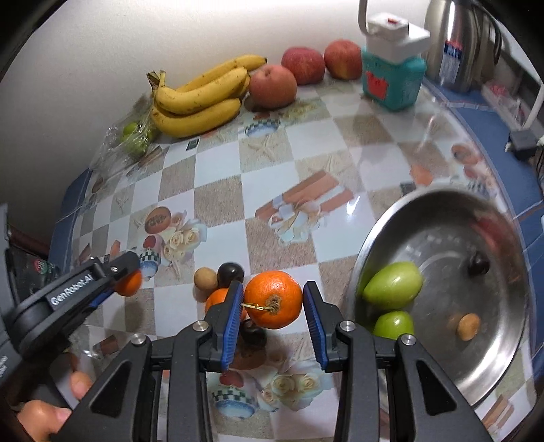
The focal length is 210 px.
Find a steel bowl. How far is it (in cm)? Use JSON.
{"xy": [435, 227], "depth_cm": 16.7}
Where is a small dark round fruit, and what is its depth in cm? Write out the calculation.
Location: (229, 272)
Edge pixels: (217, 275), (244, 275)
Apparent span = 244 - 217 = 27 px
Actual span ≈ 2.6 cm
Distance = focal length * actual span / apparent span = 210 * 2.6 / 27 = 20.2 cm
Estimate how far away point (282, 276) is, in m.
0.129
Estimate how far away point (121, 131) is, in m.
0.356
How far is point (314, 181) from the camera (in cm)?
21.9
